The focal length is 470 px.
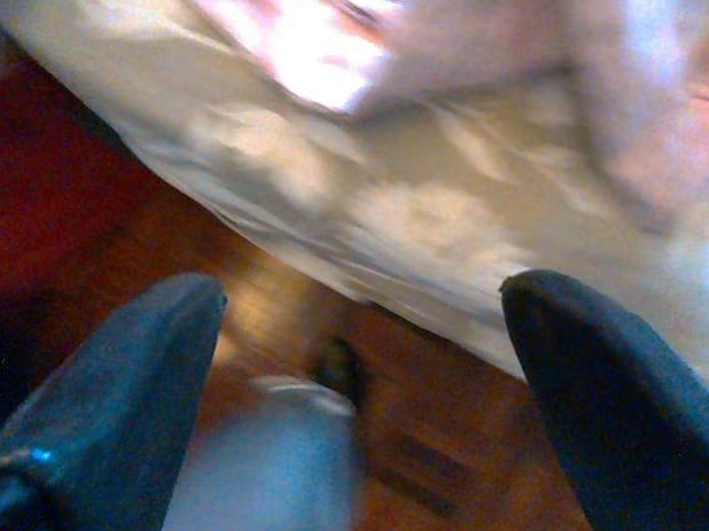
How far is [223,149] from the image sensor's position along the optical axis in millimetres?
287

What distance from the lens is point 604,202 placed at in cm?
22.8

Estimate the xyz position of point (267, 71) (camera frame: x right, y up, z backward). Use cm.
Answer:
(-4.7, 10.3, -24.1)

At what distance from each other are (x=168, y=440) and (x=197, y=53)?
0.778 feet

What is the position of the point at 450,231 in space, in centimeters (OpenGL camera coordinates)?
(5.4, 1.9, -26.2)

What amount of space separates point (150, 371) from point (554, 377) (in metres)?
0.07

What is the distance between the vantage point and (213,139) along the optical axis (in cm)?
28.7

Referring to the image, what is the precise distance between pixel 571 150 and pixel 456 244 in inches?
3.07

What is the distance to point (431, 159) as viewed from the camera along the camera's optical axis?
9.58 inches

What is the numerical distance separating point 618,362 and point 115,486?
7.2 cm

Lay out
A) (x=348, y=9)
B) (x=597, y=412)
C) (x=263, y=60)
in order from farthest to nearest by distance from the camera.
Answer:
(x=263, y=60) → (x=348, y=9) → (x=597, y=412)

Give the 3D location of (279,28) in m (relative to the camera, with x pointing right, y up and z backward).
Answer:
(-0.038, 0.118, -0.225)

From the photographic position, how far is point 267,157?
0.904 ft

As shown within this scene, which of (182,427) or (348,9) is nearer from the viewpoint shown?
(182,427)

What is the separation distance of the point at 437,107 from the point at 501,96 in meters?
0.03

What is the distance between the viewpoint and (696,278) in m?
0.23

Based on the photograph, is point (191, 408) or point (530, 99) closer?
point (191, 408)

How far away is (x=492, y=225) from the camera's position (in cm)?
25.2

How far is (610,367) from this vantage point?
0.224ft

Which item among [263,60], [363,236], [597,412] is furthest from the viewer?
[363,236]

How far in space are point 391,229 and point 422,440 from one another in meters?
0.46

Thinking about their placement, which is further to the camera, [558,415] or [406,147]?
[406,147]

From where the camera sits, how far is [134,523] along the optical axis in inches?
2.57
